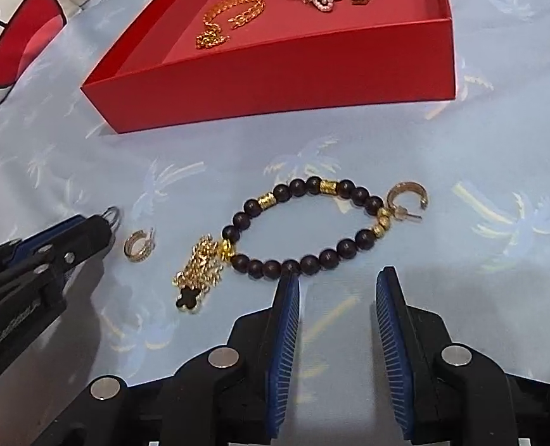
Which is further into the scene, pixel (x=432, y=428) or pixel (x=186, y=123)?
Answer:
pixel (x=186, y=123)
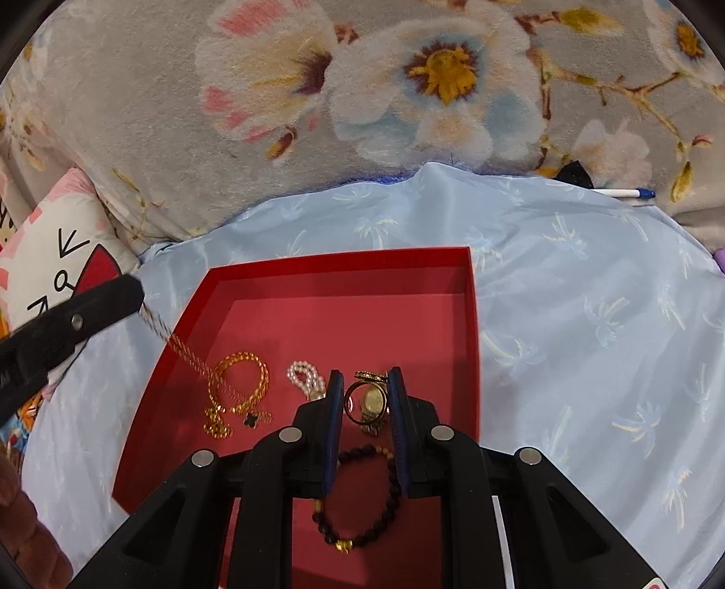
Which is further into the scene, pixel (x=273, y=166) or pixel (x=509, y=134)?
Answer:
pixel (x=273, y=166)
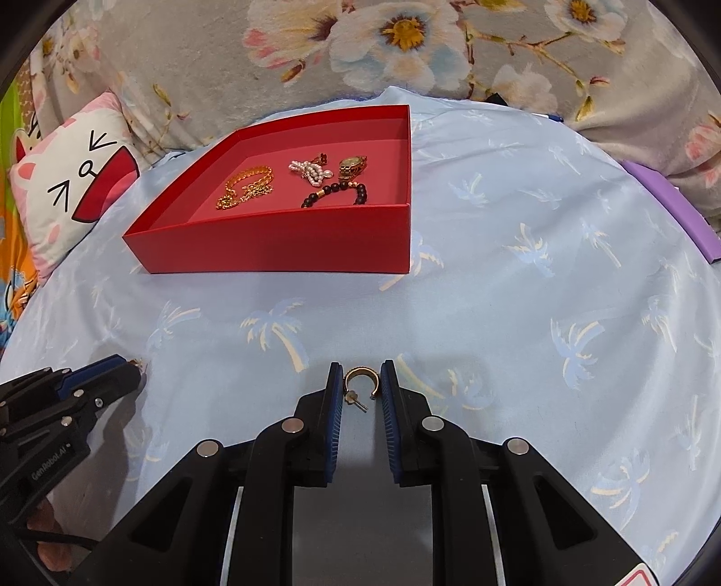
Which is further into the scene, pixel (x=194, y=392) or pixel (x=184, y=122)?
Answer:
pixel (x=184, y=122)
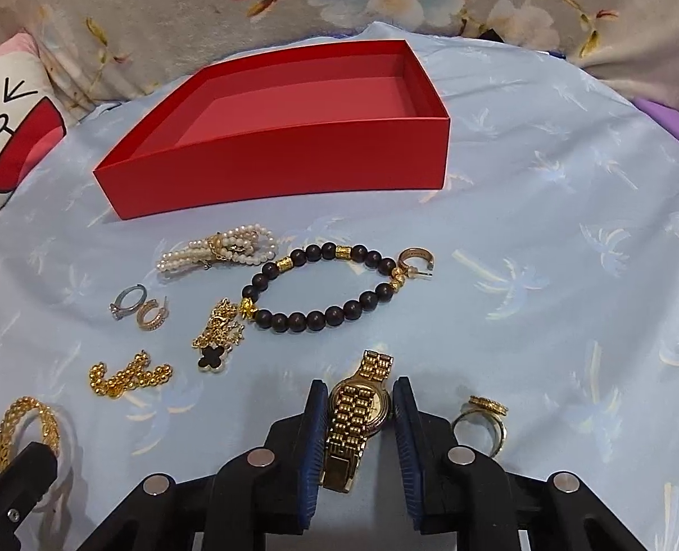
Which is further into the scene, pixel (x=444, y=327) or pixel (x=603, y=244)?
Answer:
pixel (x=603, y=244)
